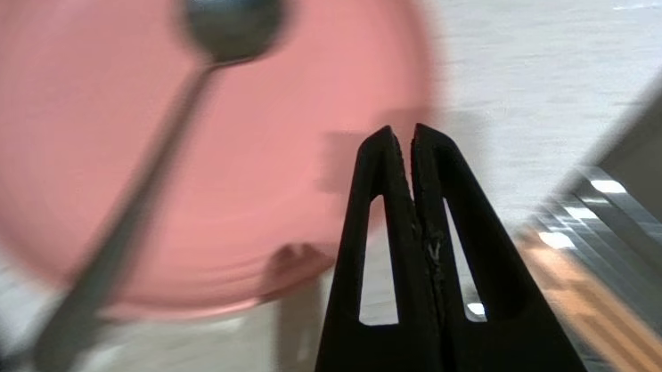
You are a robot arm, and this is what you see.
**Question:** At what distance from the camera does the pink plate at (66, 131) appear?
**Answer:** That's 23.9 centimeters.

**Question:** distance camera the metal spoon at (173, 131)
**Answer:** The depth is 24.2 centimeters.

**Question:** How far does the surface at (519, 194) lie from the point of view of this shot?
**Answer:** It's roughly 24.6 centimeters from the lens.

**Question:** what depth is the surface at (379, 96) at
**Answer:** Somewhere near 24.4 centimeters.

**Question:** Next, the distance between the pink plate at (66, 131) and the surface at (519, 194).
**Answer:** It's about 18.9 centimeters.

